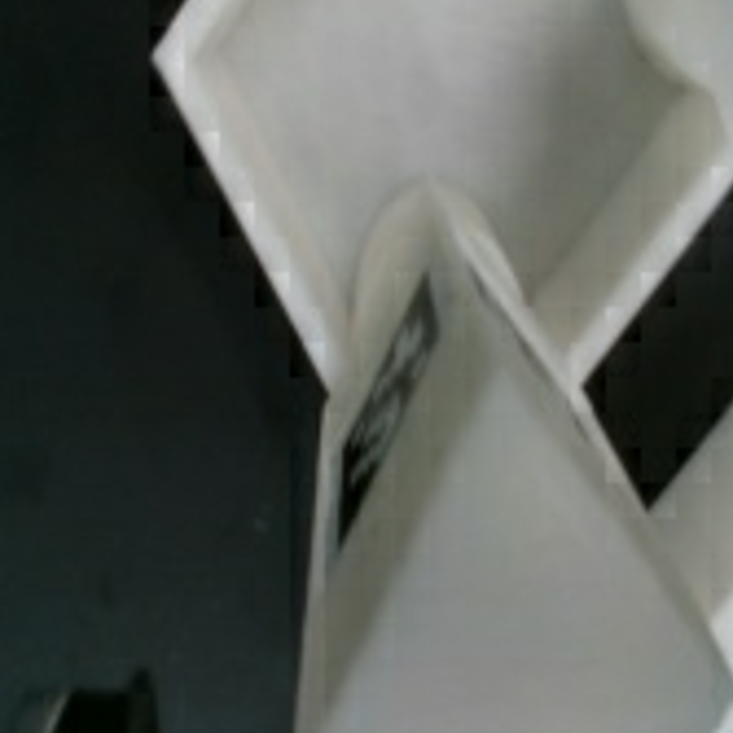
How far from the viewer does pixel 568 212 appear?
145mm

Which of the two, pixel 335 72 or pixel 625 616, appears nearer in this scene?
pixel 625 616

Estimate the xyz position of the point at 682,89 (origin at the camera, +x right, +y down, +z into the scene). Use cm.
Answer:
(6.5, -3.2, 14.0)

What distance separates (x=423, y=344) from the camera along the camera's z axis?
8.5cm

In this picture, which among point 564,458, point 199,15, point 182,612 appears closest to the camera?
point 564,458

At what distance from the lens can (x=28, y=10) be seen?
0.140 metres

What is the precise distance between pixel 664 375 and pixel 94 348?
125mm

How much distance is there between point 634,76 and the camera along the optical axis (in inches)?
5.55

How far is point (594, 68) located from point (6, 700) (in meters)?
0.154

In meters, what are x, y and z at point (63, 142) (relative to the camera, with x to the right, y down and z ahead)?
(-0.061, -0.026, 0.145)

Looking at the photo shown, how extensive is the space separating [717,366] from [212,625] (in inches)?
4.72

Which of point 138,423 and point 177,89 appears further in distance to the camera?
point 138,423

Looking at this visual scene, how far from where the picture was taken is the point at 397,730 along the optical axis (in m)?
0.067

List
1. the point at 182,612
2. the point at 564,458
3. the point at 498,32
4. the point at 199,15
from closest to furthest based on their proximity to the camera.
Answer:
the point at 564,458 → the point at 199,15 → the point at 498,32 → the point at 182,612

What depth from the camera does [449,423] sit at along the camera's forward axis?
0.214 feet

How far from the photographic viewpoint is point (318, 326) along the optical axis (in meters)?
0.124

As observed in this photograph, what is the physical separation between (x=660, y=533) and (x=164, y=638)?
11.3cm

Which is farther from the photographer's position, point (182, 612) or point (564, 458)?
point (182, 612)

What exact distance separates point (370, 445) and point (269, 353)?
0.066 metres

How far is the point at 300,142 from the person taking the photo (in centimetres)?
14.3

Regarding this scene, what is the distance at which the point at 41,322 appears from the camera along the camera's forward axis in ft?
0.495

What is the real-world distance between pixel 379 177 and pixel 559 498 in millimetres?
87

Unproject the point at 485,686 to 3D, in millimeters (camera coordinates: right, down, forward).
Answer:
(11, 17, 67)
